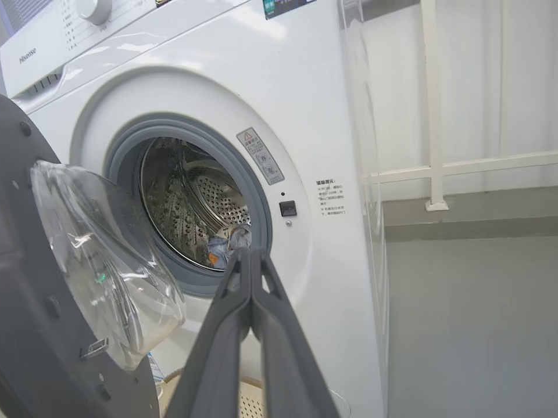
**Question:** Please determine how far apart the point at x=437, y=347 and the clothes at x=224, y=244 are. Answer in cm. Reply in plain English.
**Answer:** Straight-line distance, the point at x=437, y=347 to the clothes at x=224, y=244: 54.5 centimetres.

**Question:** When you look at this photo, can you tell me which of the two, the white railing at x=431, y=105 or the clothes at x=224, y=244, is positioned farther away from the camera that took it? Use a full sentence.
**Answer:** Between the white railing at x=431, y=105 and the clothes at x=224, y=244, the one lying at greater depth is the white railing.

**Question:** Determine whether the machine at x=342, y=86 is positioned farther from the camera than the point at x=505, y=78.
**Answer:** nope

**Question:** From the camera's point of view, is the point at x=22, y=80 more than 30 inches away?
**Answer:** nope

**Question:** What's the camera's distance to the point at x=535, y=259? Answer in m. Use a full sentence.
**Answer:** In this image, the depth of the point at x=535, y=259 is roughly 0.921 metres.

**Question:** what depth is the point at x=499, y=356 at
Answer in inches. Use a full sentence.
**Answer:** The estimated depth of the point at x=499, y=356 from the camera is 25.1 inches.

